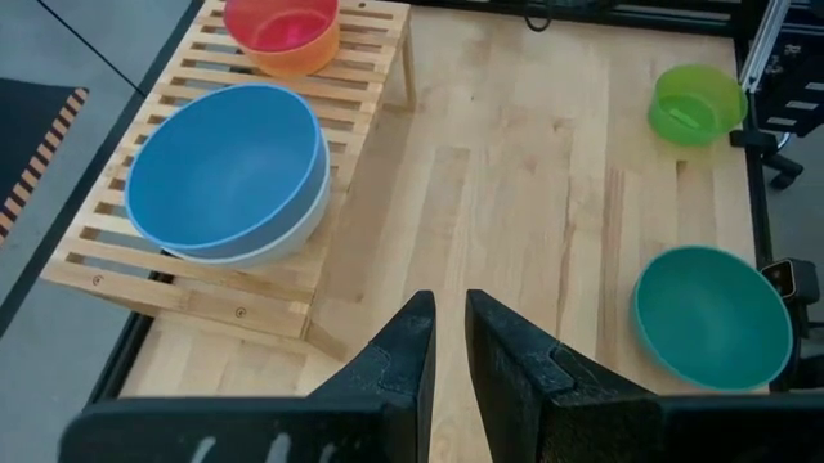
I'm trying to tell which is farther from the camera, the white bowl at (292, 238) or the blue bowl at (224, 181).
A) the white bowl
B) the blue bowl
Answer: B) the blue bowl
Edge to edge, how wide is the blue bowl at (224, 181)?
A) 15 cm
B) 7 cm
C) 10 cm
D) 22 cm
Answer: A) 15 cm
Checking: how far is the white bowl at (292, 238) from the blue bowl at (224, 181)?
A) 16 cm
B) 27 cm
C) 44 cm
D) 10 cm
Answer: D) 10 cm
